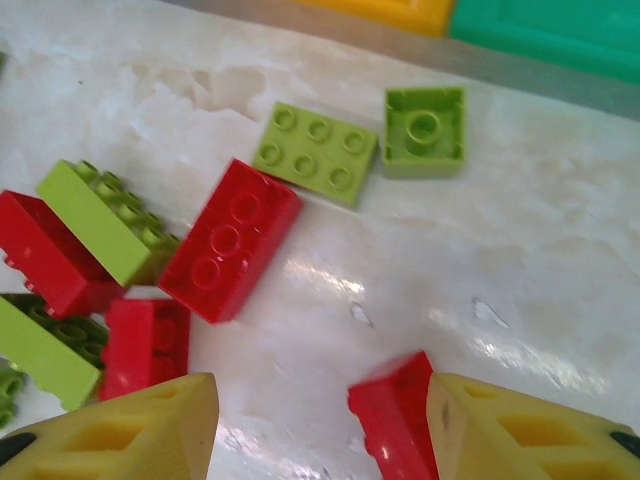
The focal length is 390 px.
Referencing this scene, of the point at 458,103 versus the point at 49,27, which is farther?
the point at 49,27

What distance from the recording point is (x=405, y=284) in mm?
171

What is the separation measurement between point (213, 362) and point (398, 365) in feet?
0.279

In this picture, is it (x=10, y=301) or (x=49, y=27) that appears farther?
(x=49, y=27)

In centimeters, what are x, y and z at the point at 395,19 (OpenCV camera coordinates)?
(3.0, -9.0, 15.6)

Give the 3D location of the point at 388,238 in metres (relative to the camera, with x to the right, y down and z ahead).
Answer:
(0.030, -0.003, 0.175)

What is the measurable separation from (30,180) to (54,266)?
0.253ft

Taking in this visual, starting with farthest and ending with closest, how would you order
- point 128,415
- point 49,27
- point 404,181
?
point 49,27, point 404,181, point 128,415

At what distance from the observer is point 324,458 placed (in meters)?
0.167

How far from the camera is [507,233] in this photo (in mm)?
167

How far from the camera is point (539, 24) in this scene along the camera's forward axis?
137 mm

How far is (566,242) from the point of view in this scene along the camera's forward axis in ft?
0.532

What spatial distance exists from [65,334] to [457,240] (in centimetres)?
18.2

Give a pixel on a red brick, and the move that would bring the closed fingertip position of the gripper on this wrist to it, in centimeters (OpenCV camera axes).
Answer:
(390, 430), offset (2.4, 2.9, 4.2)

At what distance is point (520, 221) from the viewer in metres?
0.166

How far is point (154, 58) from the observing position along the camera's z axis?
0.684 ft

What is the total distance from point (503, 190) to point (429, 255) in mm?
42

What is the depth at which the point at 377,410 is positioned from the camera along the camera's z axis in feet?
0.456
